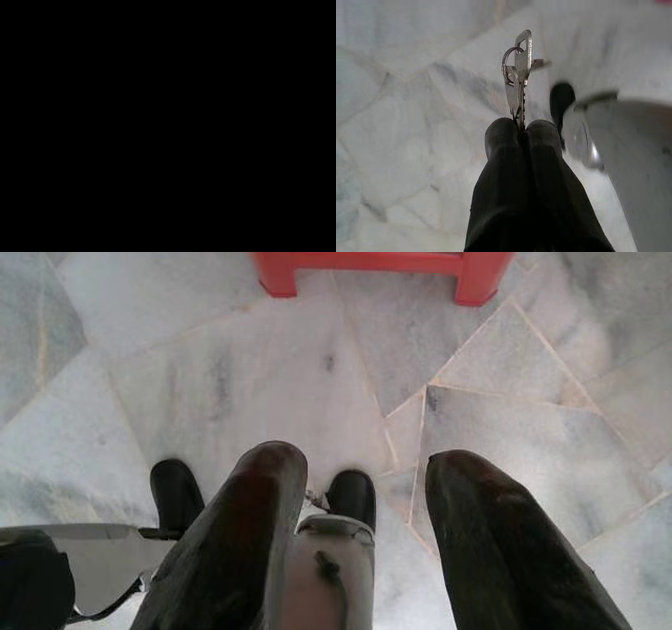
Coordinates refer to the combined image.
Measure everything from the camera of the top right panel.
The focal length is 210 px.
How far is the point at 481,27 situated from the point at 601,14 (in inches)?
12.80

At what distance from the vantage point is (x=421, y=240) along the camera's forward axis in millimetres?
766

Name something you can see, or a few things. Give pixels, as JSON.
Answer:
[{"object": "ring", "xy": [503, 64]}]

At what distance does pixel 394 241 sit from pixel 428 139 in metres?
0.453

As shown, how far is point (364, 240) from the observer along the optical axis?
0.825 meters

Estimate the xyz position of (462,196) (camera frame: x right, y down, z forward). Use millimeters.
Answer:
(-146, 234, 698)

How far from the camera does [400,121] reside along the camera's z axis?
67.6cm

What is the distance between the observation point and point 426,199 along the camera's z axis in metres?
0.719

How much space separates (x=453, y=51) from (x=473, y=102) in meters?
0.159

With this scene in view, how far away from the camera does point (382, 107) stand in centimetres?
67.5

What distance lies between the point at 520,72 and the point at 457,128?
0.588 m

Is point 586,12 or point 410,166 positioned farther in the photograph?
point 410,166

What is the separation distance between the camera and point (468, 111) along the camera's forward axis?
643mm

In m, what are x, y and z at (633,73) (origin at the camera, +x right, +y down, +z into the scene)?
(0.346, -0.143, 0.574)

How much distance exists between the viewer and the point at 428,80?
2.106 ft

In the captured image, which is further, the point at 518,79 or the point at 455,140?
the point at 455,140

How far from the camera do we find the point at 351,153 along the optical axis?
2.381ft
